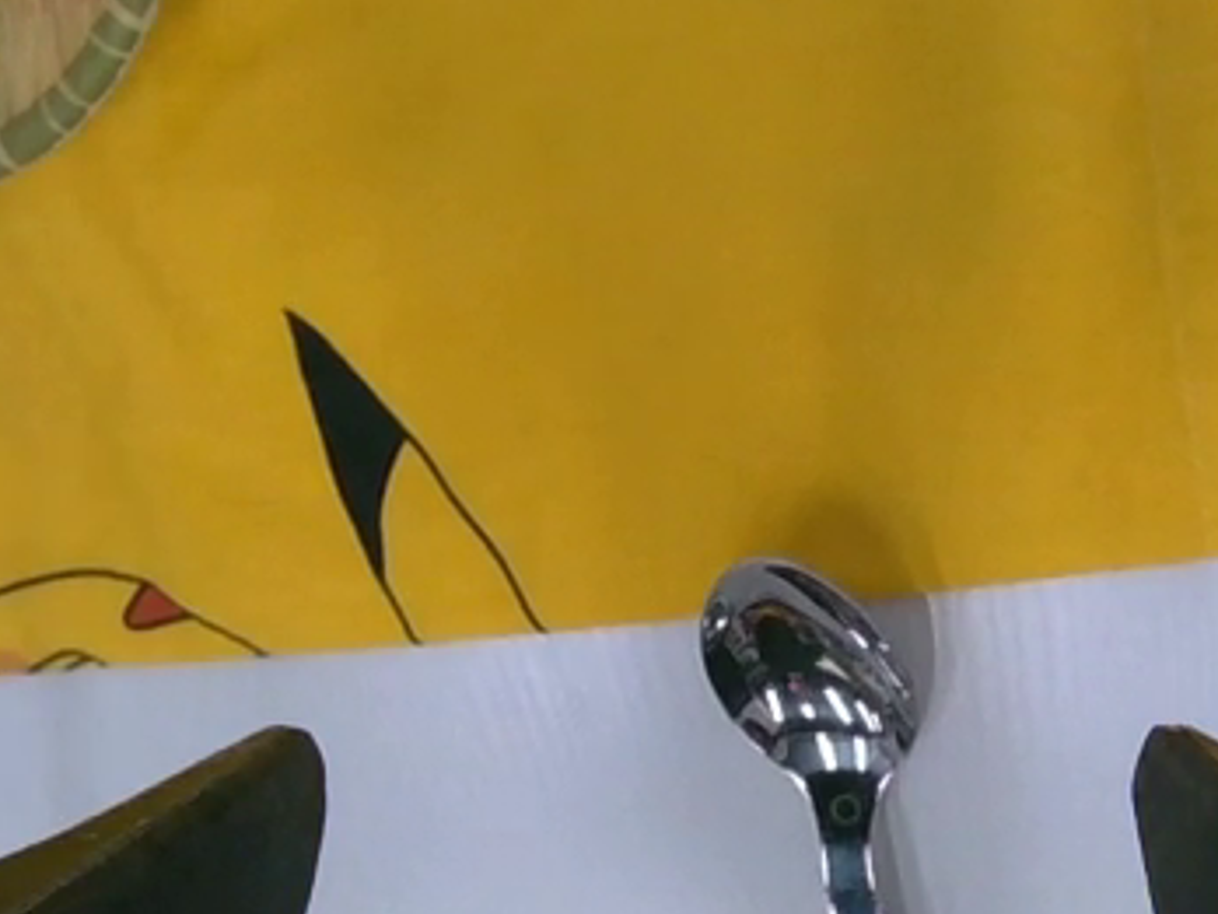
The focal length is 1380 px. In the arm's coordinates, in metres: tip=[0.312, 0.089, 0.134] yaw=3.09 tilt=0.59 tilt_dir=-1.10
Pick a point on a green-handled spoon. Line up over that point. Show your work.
Green-handled spoon: at (803, 670)
Going straight down, the gripper lands at: (935, 453)
Offset right in the picture ≈ -0.020 m
Offset up in the picture ≈ -0.039 m
Picture right, in the arm's axes = (cos(yaw), sin(yaw)) = (cos(3.09), sin(3.09)) = (-0.999, 0.052)
Picture up, in the arm's axes = (-sin(yaw), cos(yaw)) = (-0.052, -0.999)
Move = offset right * picture right + offset up * picture up = -0.020 * (-0.999, 0.052) + (-0.039) * (-0.052, -0.999) = (0.022, 0.038) m
New position = tip + move = (0.312, 0.089) + (0.022, 0.038) = (0.334, 0.127) m
Distance to move = sqrt(0.022^2 + 0.038^2) = 0.044 m
Lined up before the move (within 0.02 m)? 0.044 >= 0.02, so no
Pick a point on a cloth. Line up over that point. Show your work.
Cloth: at (677, 145)
Going straight down, the gripper lands at: (935, 453)
Offset right in the picture ≈ -0.050 m
Offset up in the picture ≈ 0.055 m
Picture right, in the arm's axes = (cos(yaw), sin(yaw)) = (cos(3.09), sin(3.09)) = (-0.999, 0.052)
Picture up, in the arm's axes = (-sin(yaw), cos(yaw)) = (-0.052, -0.999)
Move = offset right * picture right + offset up * picture up = -0.050 * (-0.999, 0.052) + 0.055 * (-0.052, -0.999) = (0.047, -0.058) m
New position = tip + move = (0.312, 0.089) + (0.047, -0.058) = (0.359, 0.031) m
Distance to move = sqrt(0.047^2 + (-0.058)^2) = 0.075 m
Lined up before the move (within 0.02 m)? 0.075 >= 0.02, so no
